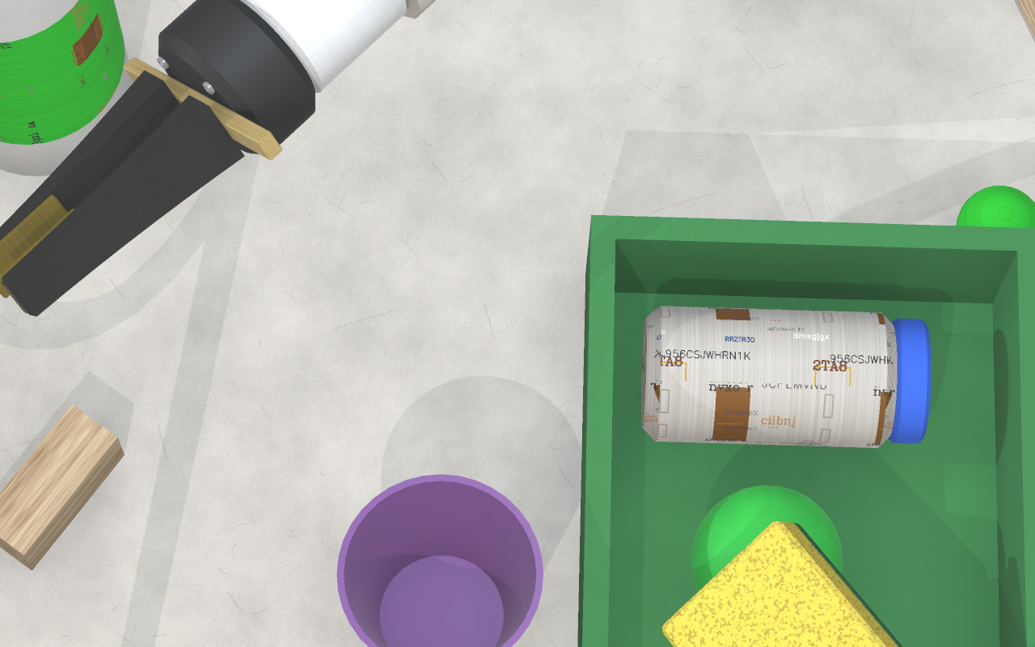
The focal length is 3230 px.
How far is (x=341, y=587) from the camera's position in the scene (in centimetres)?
137.4

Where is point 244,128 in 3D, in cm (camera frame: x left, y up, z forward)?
(9.4, 6.7, 111.3)

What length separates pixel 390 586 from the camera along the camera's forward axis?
1.453 meters

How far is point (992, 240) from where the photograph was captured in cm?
143.4

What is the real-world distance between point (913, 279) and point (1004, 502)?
11.0cm

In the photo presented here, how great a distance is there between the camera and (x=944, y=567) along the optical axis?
146.0cm

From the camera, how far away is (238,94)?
44.09 inches

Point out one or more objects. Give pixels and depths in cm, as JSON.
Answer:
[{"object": "jar", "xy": [784, 377], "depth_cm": 142.5}]

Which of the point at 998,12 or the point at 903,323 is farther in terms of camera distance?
the point at 998,12

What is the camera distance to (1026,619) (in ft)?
4.525

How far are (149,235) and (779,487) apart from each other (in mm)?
321

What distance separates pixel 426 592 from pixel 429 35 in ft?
0.897

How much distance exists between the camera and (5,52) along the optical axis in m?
1.381

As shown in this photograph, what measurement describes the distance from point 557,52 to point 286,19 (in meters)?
0.424

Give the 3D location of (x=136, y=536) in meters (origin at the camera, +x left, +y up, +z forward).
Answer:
(0.172, -0.096, 1.463)

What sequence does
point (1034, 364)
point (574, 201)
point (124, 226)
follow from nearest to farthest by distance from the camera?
point (124, 226)
point (1034, 364)
point (574, 201)

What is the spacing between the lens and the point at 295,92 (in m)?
1.131
